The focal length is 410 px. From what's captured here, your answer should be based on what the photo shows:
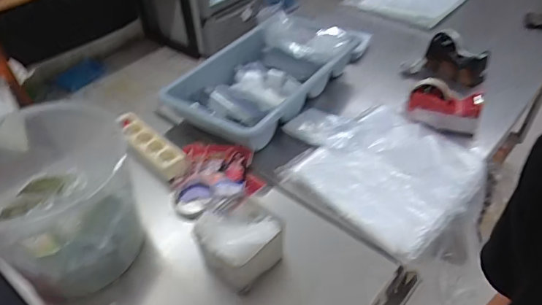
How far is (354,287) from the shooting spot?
693mm

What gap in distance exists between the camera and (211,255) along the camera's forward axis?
2.122 feet

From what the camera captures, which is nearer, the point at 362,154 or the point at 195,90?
the point at 362,154

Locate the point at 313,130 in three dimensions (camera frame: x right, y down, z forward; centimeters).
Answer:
(9.7, -5.0, 93.5)

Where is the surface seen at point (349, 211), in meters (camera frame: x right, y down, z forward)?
(0.145, 0.109, 0.766)

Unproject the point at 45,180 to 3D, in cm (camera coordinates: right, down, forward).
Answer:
(-38.6, 4.8, 70.8)

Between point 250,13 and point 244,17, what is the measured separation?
52 millimetres

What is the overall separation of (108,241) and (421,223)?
1.766 feet

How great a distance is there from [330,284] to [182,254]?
0.949 ft

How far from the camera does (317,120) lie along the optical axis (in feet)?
3.16

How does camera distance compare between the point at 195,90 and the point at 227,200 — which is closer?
the point at 227,200

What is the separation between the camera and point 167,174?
33.93 inches

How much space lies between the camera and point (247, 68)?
1073 millimetres

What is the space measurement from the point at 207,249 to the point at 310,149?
1.120ft

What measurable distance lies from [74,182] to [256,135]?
0.36 m

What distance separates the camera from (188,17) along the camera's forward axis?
279.5 cm

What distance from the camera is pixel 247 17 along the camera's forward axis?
2776 mm

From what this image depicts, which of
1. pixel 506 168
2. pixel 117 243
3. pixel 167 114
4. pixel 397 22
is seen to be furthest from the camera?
pixel 397 22

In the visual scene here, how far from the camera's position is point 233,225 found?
2.251ft

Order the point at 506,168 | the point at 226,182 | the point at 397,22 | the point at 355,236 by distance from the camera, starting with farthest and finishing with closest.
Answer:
the point at 397,22, the point at 506,168, the point at 226,182, the point at 355,236

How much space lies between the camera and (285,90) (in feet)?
3.35

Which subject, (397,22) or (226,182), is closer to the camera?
(226,182)

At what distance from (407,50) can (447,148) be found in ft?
1.62
